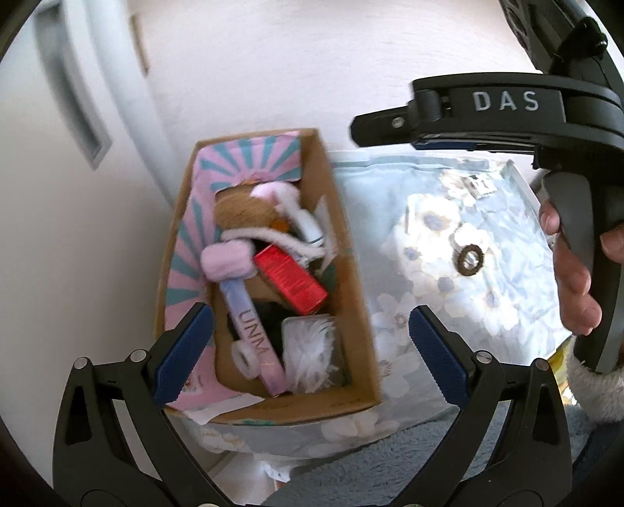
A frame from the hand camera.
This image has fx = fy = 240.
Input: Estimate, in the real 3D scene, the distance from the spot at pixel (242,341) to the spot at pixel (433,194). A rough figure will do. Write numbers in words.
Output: Thirty-seven centimetres.
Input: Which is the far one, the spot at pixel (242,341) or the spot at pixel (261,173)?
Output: The spot at pixel (261,173).
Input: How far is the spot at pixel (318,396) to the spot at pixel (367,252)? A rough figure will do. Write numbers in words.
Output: Twenty centimetres.
